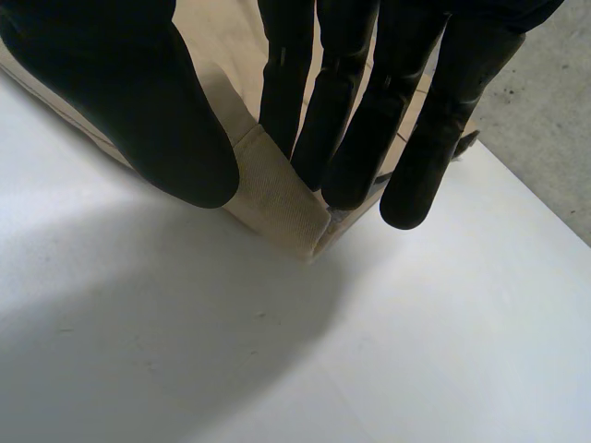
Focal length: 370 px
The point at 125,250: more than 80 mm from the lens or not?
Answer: yes
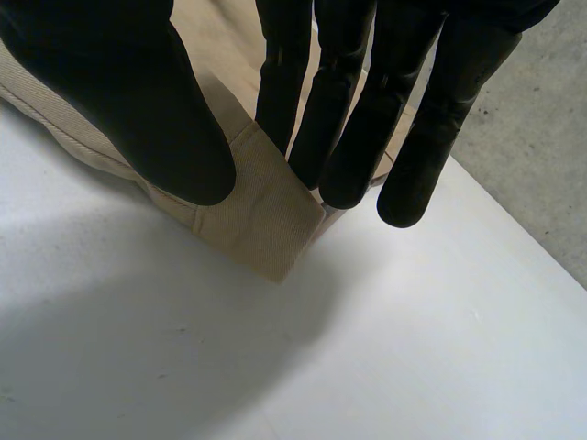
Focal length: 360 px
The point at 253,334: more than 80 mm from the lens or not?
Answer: yes
